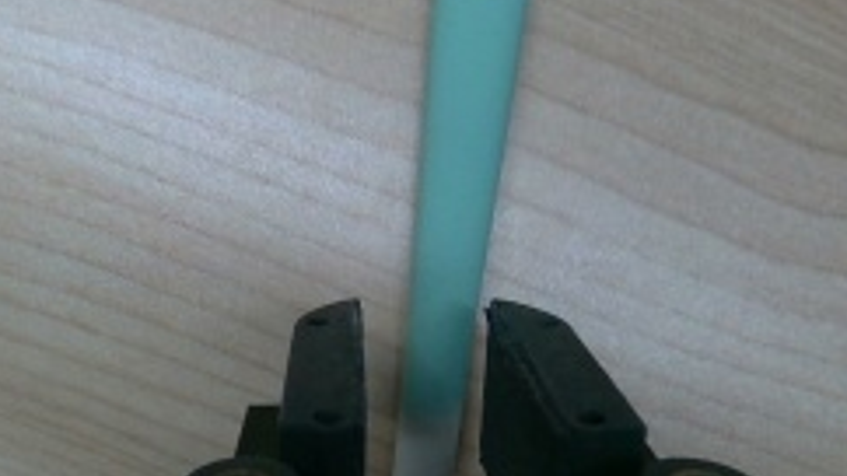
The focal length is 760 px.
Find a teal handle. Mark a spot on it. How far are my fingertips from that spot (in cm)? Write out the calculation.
Where the fingertips would meet: pixel (419, 358), depth ~ 11.2 cm
Teal handle: pixel (449, 271), depth ~ 10.9 cm
Forward = object depth - fingertip depth = 10.9 - 11.2 = -0.3 cm
Right of the fingertips ~ 0.4 cm
Down from the fingertips ~ -1.3 cm
Straight-line distance = sqrt(forward**2 + right**2 + down**2) = sqrt((-0.3)**2 + 0.4**2 + (-1.3)**2) = 1.4 cm
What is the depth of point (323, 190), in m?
0.121
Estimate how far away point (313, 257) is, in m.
0.121
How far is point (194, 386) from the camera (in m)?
0.121
